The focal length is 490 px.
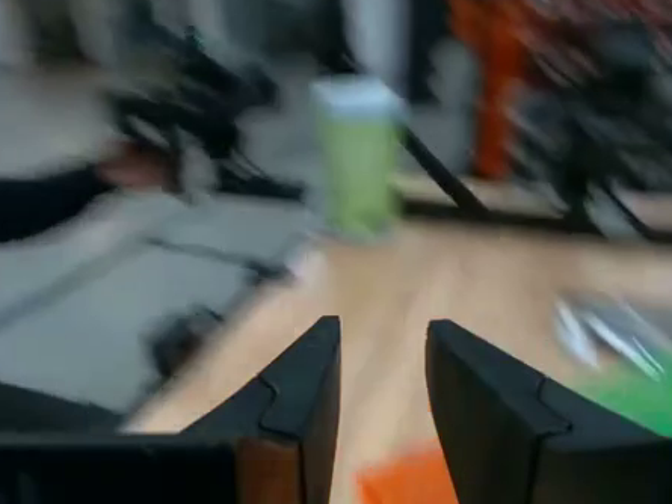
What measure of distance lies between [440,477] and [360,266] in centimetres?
28.1

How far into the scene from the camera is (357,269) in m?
0.58

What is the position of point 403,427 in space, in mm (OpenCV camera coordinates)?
(53, 138, 386)

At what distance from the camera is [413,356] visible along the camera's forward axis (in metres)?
0.45

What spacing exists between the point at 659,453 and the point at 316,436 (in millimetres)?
41

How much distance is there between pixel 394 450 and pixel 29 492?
362 millimetres

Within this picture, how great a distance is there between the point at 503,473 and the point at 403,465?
0.31 metres

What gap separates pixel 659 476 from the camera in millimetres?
40

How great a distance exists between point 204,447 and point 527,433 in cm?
4.3

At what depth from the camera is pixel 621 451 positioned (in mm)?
44

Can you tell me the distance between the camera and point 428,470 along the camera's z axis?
35.1 centimetres

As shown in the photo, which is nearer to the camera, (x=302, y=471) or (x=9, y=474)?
(x=9, y=474)

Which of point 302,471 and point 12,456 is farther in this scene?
point 302,471

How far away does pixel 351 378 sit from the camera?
43.4 cm

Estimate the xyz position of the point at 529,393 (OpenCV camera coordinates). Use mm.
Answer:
(28, 20, 70)

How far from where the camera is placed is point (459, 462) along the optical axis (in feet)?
0.28

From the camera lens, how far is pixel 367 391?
1.377 ft

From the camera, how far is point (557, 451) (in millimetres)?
55

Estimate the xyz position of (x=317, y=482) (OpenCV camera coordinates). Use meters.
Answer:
(-0.003, 0.034, 0.072)
